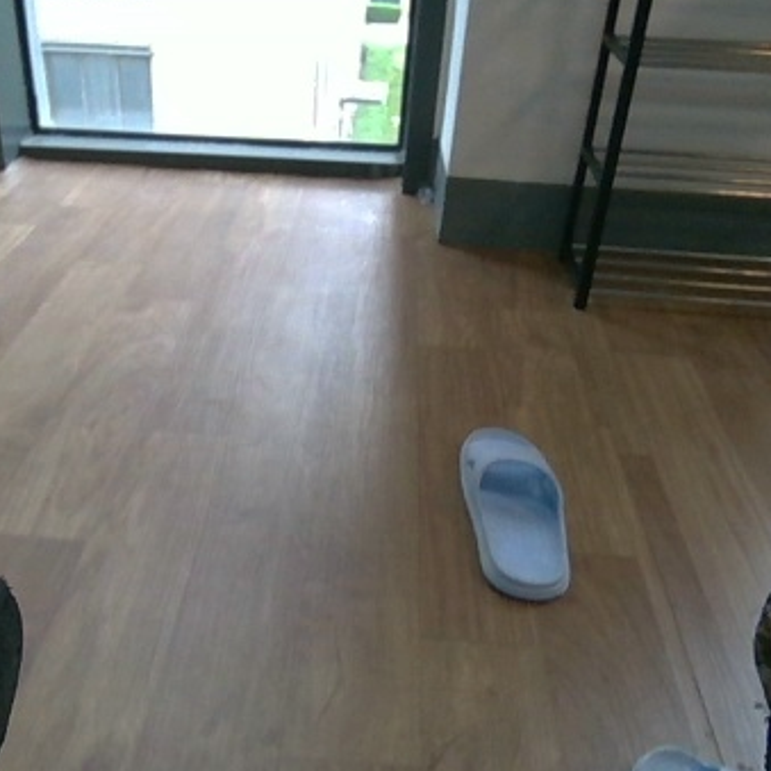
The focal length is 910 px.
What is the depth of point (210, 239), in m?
1.557
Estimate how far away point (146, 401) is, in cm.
109.2
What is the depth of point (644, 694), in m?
0.728
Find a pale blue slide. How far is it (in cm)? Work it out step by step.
Position in the image: (510, 485)
Edge pixels: (473, 524), (562, 502)
Size in the image = sqrt((562 - 473)^2 + (524 - 502)^2) = 92 px
Actual size: about 9.5 cm
Depth = focal length * actual size / size in the image = 910 * 9.5 / 92 = 94.0 cm
